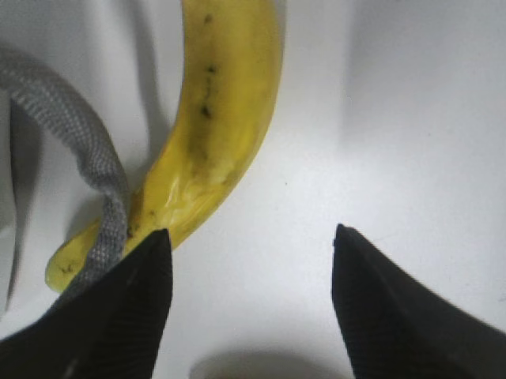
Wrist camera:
The banana at <220, 103> is on the left or the right of the end effector?
left
Do you know how far the fingertips are from the grey strap at <87, 157>? I need it in centimetres.
7.3 cm
Tool tip moves 3 cm along its heading. Still short of the banana at <220, 103> afterwards? (Y/N)
Y
How much up-down offset separates the banana at <220, 103> from the TCP's approach line in the tool frame? I need it in centimetres.
3.8 cm up
